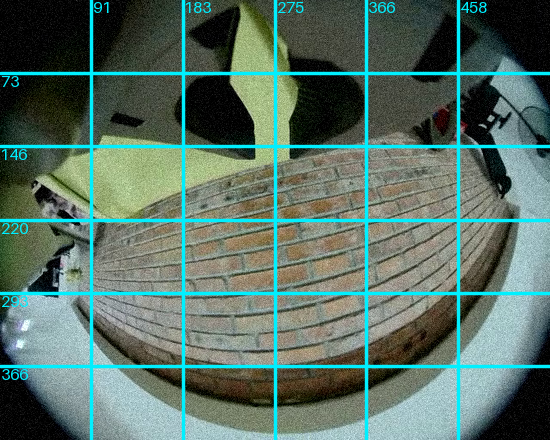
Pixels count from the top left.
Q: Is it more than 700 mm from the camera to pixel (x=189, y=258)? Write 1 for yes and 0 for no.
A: 0
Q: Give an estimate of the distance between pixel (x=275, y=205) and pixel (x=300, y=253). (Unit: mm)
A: 168 mm.
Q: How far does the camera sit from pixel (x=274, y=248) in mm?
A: 365 mm.
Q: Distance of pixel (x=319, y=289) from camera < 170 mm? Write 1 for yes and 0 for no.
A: 0
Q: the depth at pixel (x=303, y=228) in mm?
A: 372 mm.
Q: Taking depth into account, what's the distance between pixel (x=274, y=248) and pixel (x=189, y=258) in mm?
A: 299 mm.
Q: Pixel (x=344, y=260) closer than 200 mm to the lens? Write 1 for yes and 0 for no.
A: 0
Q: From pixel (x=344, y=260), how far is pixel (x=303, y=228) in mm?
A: 146 mm.
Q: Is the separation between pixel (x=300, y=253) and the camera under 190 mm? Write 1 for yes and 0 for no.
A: 0
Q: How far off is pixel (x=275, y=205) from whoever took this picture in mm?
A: 410 mm.
